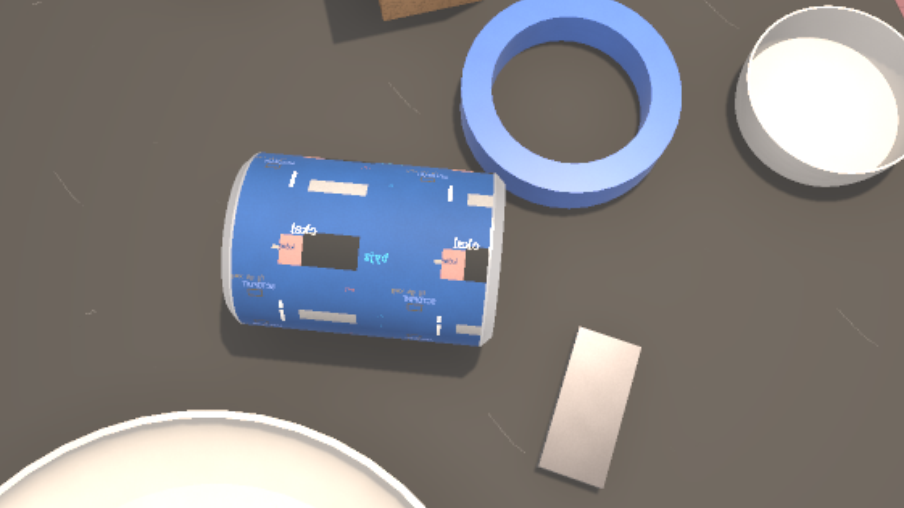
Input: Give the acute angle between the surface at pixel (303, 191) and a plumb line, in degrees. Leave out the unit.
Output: 70
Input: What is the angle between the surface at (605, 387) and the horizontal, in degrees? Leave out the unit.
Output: 0
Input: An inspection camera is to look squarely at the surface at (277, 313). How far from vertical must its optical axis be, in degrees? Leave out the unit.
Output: 69
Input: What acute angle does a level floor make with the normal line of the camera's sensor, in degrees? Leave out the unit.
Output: 76
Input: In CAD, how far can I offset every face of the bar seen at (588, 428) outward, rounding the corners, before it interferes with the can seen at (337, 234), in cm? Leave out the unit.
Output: 3.9
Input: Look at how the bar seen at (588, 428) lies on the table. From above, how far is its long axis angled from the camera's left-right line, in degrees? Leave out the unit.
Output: 71
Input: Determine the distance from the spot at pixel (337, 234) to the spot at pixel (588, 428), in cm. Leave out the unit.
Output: 14.1
